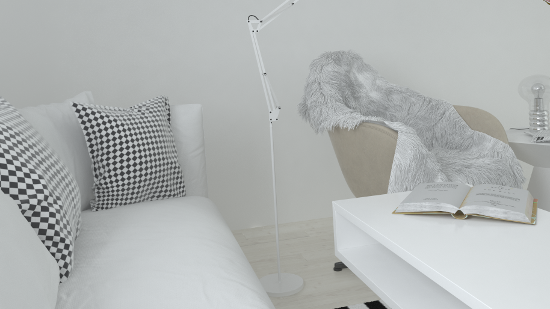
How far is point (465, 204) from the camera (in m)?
1.397
